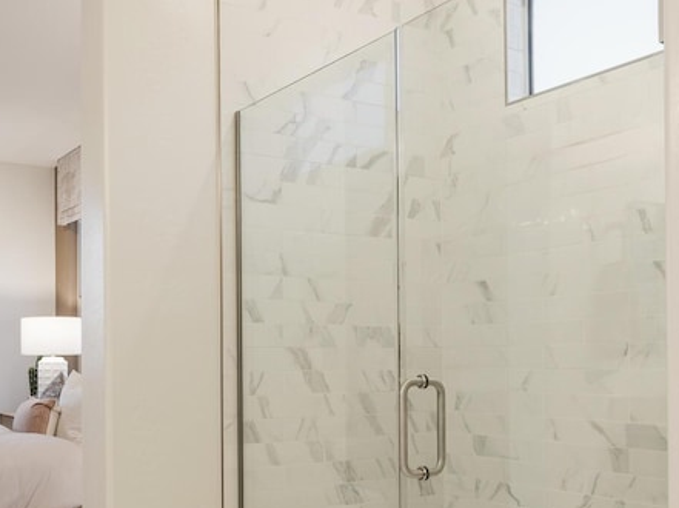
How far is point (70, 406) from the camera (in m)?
4.50
